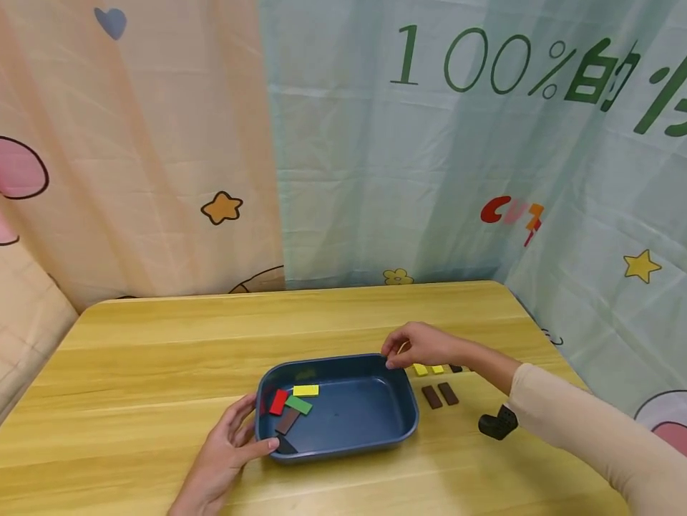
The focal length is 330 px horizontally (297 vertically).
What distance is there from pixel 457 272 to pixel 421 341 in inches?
19.17

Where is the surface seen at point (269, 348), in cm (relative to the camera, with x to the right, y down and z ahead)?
(-15.0, 20.4, 68.6)

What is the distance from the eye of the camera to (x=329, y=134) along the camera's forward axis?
0.640m

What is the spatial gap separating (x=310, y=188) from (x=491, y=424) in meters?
0.555

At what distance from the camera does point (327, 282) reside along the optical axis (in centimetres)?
89.6

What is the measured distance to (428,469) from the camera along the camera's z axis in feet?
1.584

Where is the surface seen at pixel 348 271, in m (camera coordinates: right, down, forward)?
(0.015, 0.041, 0.890)

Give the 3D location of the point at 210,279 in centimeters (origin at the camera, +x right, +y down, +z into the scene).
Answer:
(-31.3, 5.6, 81.1)

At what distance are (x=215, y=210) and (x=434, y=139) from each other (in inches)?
18.70

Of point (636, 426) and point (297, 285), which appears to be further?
point (297, 285)

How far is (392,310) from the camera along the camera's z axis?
78.6 centimetres

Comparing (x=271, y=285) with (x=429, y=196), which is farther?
(x=271, y=285)

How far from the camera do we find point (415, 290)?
85.0cm

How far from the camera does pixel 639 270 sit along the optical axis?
21.31 inches

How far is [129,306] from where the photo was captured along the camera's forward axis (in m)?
0.773

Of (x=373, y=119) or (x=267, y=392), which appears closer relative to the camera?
(x=267, y=392)

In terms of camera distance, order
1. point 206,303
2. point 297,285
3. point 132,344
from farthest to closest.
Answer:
1. point 297,285
2. point 206,303
3. point 132,344

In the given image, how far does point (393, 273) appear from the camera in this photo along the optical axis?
0.886 metres

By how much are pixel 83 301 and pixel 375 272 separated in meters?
0.675

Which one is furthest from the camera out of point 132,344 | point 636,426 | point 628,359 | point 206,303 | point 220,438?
point 206,303

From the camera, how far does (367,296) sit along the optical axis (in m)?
0.819

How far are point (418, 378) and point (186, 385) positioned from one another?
1.367ft

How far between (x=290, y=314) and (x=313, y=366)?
18.5cm
